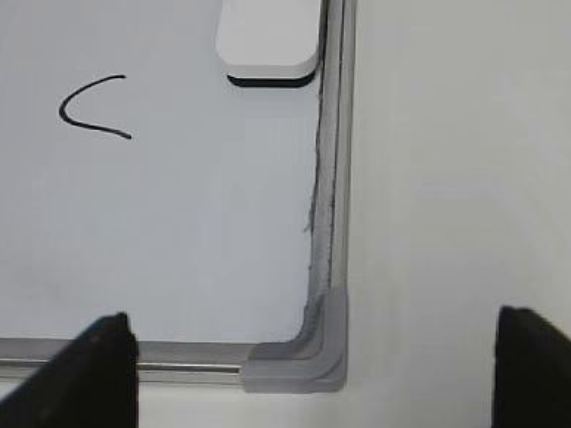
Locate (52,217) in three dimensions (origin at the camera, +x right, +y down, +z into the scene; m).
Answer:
(-0.130, 0.002, 0.412)

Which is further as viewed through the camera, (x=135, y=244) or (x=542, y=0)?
(x=542, y=0)

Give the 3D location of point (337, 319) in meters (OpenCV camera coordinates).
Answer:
(0.025, 0.051, 0.349)

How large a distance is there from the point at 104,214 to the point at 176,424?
12.9cm

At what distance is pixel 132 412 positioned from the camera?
0.387ft

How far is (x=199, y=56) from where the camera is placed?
0.472 meters

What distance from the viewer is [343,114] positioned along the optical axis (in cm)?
42.7

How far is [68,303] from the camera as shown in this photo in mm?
380

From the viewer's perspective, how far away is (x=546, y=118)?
0.415 m

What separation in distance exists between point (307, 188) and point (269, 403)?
4.82 inches

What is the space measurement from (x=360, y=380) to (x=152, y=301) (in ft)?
0.373

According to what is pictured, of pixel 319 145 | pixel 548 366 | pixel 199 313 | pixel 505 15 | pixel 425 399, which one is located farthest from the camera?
pixel 505 15

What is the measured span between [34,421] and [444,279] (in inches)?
11.78

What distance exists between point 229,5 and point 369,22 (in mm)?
93

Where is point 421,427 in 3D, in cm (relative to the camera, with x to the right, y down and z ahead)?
(6.1, 9.6, 32.6)

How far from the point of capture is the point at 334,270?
0.368 m

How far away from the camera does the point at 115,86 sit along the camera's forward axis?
46.5cm

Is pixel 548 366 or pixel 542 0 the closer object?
pixel 548 366

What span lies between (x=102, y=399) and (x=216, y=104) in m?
0.357

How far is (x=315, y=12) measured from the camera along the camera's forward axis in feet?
1.448

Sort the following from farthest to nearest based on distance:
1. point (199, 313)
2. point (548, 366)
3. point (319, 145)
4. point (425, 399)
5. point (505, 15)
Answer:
point (505, 15), point (319, 145), point (199, 313), point (425, 399), point (548, 366)

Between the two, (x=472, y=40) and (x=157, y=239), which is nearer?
(x=157, y=239)

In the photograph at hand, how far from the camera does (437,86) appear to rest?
0.438 metres
